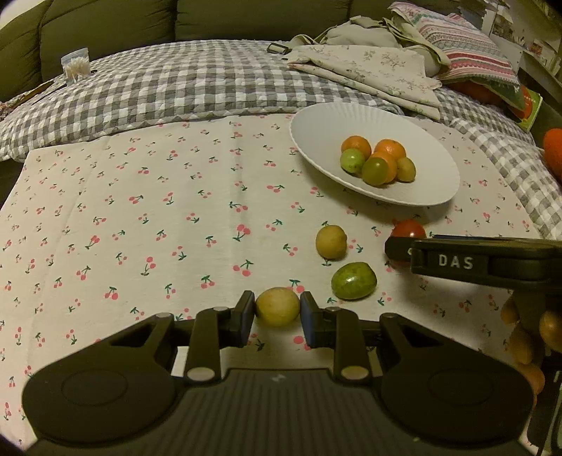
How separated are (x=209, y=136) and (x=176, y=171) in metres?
0.076

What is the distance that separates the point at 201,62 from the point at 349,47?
34.2cm

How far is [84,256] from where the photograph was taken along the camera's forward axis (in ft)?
0.655

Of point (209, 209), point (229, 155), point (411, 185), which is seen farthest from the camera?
point (229, 155)

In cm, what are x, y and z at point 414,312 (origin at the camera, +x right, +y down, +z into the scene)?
(11.1, 6.2, 18.5)

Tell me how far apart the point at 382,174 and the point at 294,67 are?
27.5 centimetres

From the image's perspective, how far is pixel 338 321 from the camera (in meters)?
0.092

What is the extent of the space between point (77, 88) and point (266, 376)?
1.812 feet

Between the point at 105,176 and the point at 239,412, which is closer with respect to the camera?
the point at 239,412

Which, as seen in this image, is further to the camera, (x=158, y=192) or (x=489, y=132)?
(x=489, y=132)

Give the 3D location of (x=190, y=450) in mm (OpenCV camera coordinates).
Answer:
(-17, 41, 35)

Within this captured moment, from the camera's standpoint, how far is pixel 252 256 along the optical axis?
21.4 cm

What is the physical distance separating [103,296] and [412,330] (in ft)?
0.712

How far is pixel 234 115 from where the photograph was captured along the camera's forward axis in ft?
1.148

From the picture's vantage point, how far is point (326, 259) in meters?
0.217

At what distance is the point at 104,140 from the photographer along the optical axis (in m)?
0.318

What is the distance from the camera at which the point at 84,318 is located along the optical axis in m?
0.163

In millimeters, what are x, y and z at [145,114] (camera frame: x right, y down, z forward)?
(-198, -183, 327)

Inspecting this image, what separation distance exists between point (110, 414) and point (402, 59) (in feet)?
2.208

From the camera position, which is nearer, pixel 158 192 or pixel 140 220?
pixel 140 220

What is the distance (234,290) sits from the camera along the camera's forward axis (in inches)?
7.58

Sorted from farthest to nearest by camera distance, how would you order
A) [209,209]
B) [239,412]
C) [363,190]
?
[209,209] → [363,190] → [239,412]

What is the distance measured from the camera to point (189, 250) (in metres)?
0.212
